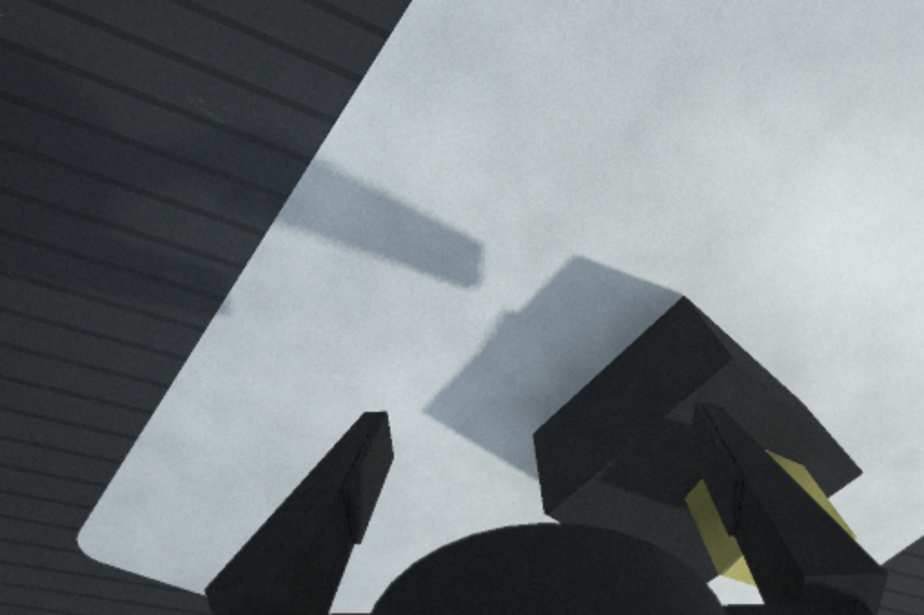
hand-frame displacement to the spot at (8, 461):
192 millimeters left, 40 millimeters down, 38 millimeters forward.
the box at pixel (645, 434) side-to-side offset from the jaws:
32 millimeters right.
the spot at (481, 84) offset from gripper (L/R):
17 millimeters left.
lateral correction for the spot at (520, 26):
6 millimeters left.
fingertip approach distance the box at pixel (645, 434):
17 millimeters.
